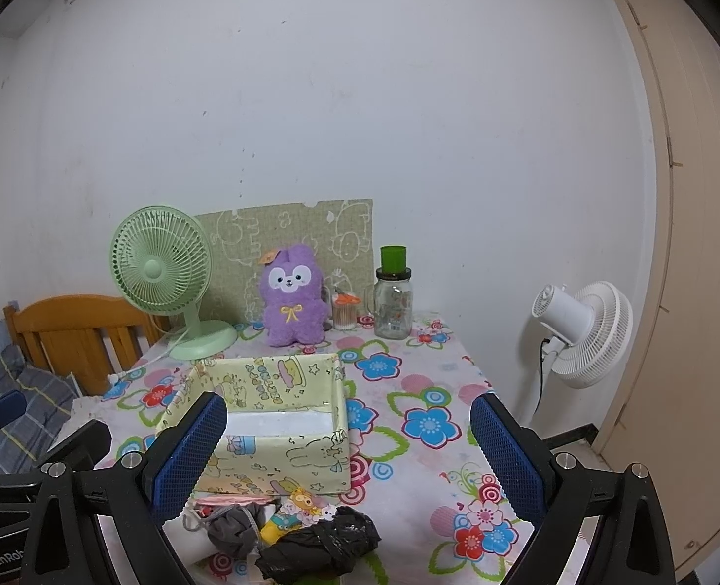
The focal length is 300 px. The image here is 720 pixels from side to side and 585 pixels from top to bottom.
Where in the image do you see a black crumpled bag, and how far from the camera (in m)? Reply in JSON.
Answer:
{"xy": [321, 544], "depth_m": 0.178}

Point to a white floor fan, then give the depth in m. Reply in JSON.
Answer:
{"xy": [577, 332], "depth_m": 0.594}

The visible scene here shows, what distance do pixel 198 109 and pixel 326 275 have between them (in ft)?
1.742

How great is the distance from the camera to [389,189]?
66.5cm

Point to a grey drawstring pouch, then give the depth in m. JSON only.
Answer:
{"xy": [234, 527], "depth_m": 0.182}

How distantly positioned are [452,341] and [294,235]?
0.421 m

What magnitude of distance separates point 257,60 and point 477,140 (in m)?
0.561

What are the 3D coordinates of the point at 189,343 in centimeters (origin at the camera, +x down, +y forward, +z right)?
(10.6, 57.9, -37.0)

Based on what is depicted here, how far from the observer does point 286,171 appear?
632 millimetres

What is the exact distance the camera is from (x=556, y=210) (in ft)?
2.300

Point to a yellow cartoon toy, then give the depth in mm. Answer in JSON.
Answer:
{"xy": [291, 512], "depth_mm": 219}

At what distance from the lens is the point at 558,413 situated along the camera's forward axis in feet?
3.166

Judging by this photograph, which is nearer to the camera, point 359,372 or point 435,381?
point 435,381

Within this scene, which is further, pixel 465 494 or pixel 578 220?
pixel 578 220

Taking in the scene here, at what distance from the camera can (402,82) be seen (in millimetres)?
582

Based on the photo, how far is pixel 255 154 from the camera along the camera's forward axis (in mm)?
612

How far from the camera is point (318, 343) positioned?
615mm

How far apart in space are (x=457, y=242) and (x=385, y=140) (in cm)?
29.6

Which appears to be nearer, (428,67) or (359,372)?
(359,372)

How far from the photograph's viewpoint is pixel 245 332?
26.74 inches

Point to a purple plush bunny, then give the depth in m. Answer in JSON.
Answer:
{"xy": [294, 300], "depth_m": 0.601}

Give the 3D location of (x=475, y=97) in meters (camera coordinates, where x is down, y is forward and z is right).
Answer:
(-0.486, 0.601, 0.288)
